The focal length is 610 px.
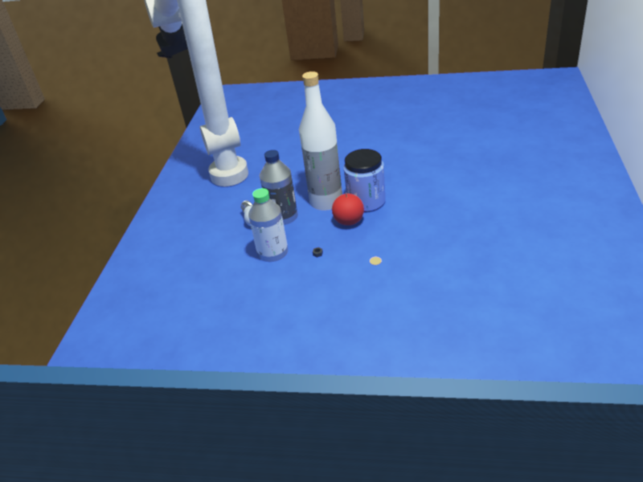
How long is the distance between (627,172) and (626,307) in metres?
0.42

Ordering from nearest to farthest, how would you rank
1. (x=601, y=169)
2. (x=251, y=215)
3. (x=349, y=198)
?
(x=251, y=215), (x=349, y=198), (x=601, y=169)

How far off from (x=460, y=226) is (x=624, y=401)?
2.568ft

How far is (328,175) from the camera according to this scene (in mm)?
1297

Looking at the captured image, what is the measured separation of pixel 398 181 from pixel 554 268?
421 millimetres

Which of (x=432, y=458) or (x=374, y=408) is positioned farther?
(x=432, y=458)

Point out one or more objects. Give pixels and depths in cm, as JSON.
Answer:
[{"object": "jar", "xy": [365, 177], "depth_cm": 127.0}, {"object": "bottle", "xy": [319, 148], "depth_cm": 125.2}]

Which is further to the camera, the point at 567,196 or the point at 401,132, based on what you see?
the point at 401,132

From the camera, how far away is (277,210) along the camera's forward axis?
3.885 feet

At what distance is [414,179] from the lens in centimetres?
140.7

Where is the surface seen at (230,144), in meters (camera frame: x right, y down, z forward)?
(-0.212, -0.225, 1.416)

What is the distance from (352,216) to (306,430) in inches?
28.80

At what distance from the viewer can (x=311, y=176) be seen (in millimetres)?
1304

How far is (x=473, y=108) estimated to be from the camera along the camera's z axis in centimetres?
163.7

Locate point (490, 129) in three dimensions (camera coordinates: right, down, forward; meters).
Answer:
(0.427, -0.281, 1.540)

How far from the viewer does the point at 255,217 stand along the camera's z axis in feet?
3.85

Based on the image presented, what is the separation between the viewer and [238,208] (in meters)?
1.40

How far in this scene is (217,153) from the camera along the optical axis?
1.43 metres
